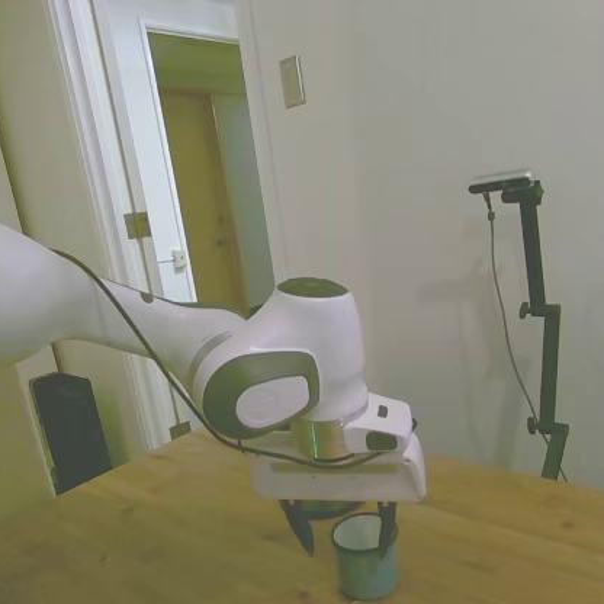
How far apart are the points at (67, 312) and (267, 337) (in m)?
0.167
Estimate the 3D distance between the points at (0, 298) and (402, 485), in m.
0.423
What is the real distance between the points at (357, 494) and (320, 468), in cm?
5.1
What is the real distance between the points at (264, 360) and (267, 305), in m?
0.059
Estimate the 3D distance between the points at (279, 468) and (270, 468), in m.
0.010
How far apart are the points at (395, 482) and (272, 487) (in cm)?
14.1
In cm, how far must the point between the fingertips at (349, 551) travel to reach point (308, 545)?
5.1
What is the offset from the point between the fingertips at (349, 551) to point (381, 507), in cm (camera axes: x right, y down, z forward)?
3.3, -6.8, -5.2
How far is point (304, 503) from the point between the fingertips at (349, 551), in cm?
9.3
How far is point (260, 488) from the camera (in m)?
0.655
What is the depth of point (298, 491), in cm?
64.6
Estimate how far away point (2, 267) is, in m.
0.389
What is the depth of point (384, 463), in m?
0.612
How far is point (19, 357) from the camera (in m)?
0.431
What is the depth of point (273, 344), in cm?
51.6
